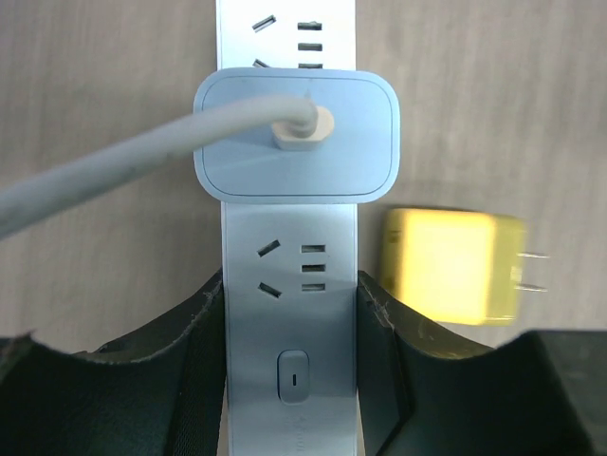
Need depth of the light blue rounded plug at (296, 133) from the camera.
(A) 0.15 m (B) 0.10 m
B

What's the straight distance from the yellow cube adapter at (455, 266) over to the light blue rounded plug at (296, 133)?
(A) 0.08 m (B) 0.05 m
A

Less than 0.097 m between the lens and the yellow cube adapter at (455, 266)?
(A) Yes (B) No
B

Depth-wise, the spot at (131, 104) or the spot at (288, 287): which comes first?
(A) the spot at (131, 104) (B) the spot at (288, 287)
B

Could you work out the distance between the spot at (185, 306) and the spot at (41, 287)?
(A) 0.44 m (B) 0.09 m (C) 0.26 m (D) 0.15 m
B

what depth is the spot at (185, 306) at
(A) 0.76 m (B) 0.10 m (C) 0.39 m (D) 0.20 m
B

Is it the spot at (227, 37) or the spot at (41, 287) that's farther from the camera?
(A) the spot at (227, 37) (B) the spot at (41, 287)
B

